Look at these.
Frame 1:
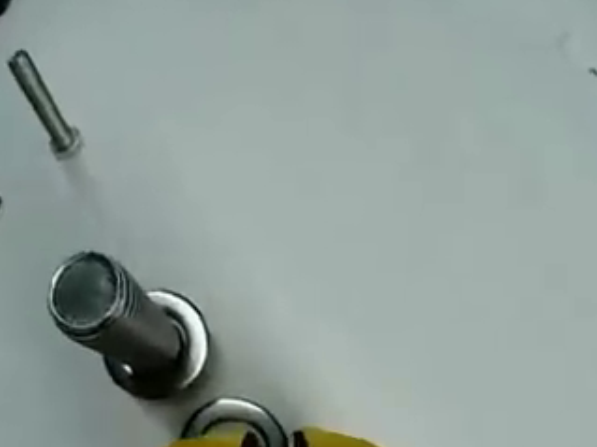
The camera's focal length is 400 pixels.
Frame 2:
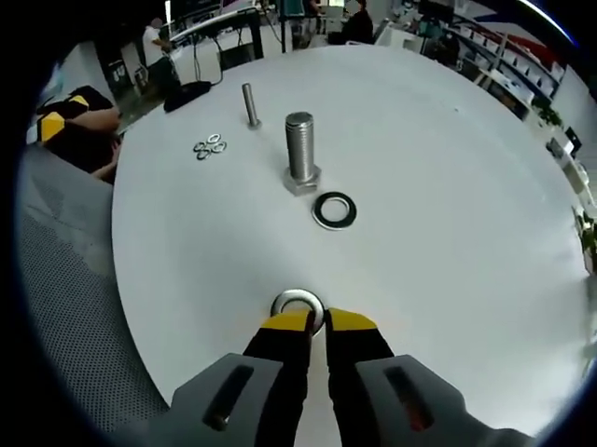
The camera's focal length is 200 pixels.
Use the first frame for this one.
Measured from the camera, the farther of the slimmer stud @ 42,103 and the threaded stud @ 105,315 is the slimmer stud.
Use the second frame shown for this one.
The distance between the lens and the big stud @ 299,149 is 131 millimeters.
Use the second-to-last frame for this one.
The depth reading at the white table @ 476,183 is 174 millimeters.
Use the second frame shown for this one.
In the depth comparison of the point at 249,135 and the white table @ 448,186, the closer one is the white table @ 448,186.
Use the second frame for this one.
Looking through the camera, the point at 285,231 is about 151 millimeters away.
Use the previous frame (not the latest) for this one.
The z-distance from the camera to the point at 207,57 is 203 millimeters.
